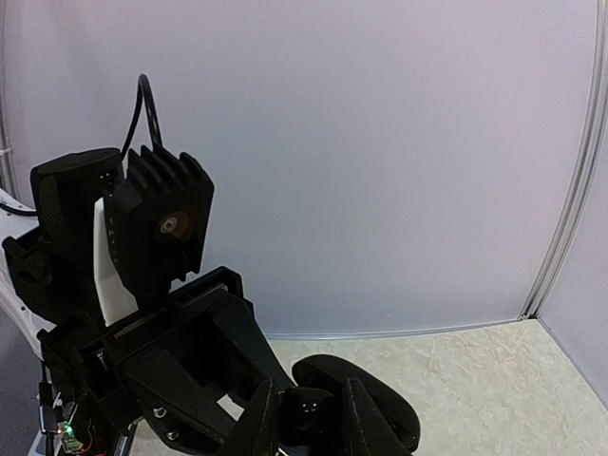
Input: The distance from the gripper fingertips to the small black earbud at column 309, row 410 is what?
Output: I estimate 0.011 m.
